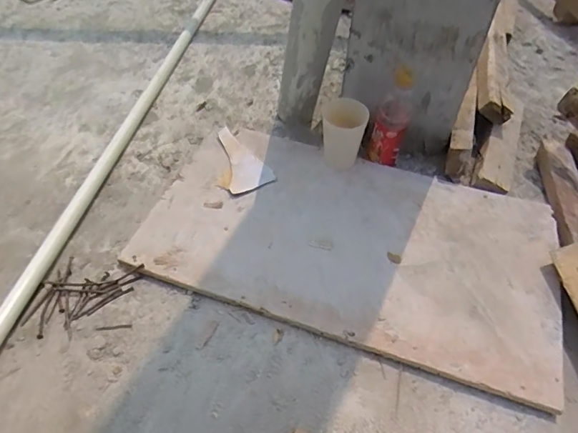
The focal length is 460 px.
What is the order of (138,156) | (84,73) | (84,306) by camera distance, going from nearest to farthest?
(84,306), (138,156), (84,73)

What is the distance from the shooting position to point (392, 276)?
2.197 ft

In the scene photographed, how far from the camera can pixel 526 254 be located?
27.27 inches

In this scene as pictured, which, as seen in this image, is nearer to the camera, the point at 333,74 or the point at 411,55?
the point at 411,55

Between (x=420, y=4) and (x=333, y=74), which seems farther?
(x=333, y=74)

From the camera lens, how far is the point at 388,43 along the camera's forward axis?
2.393 feet

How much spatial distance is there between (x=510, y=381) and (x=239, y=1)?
3.790ft

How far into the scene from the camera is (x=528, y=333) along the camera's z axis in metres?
0.612

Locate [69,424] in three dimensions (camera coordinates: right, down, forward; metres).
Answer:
(-0.255, 0.241, 0.532)

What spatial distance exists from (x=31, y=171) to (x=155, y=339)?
407 millimetres

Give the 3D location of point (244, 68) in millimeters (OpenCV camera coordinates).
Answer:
(-103, -340, 1057)

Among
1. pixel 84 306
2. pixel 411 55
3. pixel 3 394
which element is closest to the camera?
pixel 3 394

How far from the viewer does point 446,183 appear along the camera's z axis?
80.1cm

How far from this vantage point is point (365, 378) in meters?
0.585

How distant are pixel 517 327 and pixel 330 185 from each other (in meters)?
0.353

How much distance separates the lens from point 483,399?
1.888ft

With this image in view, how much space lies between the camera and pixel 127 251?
2.232 feet

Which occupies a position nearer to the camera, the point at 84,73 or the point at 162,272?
the point at 162,272

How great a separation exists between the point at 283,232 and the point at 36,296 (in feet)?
1.185

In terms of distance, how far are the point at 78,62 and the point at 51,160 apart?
326 millimetres

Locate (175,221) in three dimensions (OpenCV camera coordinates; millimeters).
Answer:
(-178, 7, 721)

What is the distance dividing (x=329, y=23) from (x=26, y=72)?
2.233ft

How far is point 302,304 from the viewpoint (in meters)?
0.634
